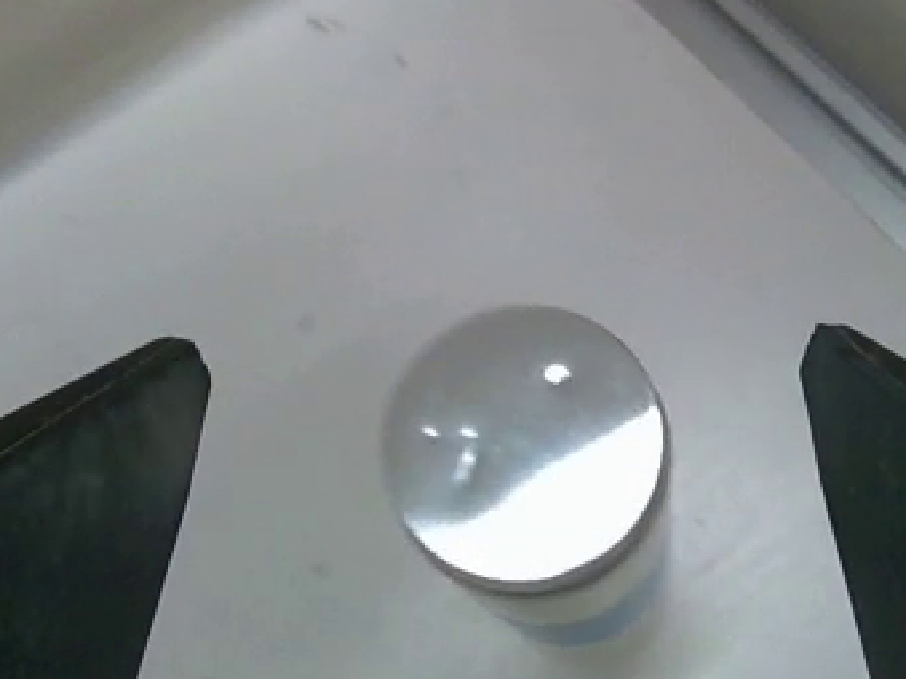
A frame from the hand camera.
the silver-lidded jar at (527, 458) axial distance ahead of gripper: 2.0 centimetres.
